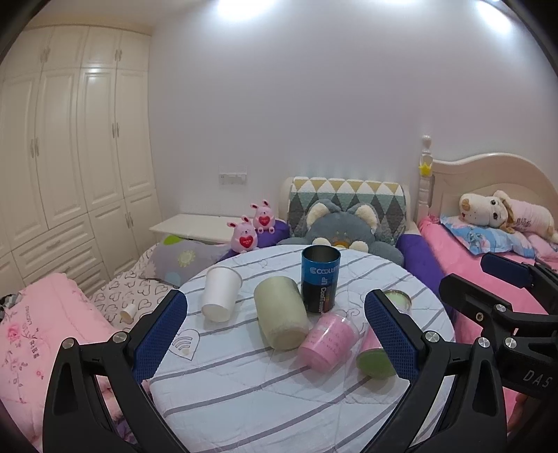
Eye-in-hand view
Operator: Suppose the white cup at (223,282) is moved to where the small pink cup at (334,334) now sits. Which way does it go in the image, right or left? Answer in JSON.
Robot: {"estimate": "right"}
Operator: Suppose wrapping paper unrolled sideways across the frame reached the small pink cup at (334,334) first and the white cup at (223,282) second. Which edge, left or right, did it start at? Answer in JSON.
Robot: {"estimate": "right"}
Operator: If the small pink cup at (334,334) and the white cup at (223,282) were lined up directly in front of the lens without changing how far each is from it, which would be at least partly hidden, the small pink cup at (334,334) or the white cup at (223,282)? Answer in JSON.
Robot: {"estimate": "the white cup"}
